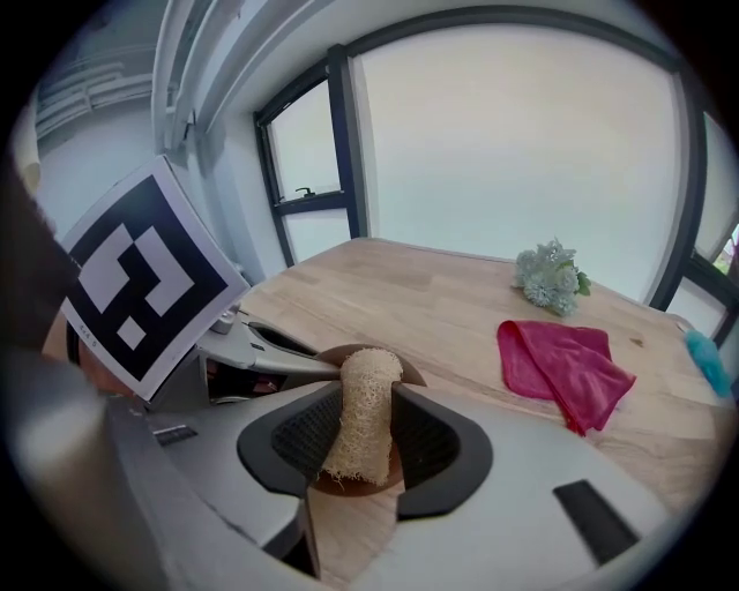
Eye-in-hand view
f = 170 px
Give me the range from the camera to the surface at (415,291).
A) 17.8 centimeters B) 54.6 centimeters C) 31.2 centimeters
C)
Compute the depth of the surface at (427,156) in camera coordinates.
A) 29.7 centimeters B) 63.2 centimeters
B)
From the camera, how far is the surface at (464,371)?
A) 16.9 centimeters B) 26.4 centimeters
A)
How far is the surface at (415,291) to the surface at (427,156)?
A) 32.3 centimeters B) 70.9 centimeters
B)
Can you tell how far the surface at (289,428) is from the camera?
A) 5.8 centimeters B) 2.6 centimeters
A)
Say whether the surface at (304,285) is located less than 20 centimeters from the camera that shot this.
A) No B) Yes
A)
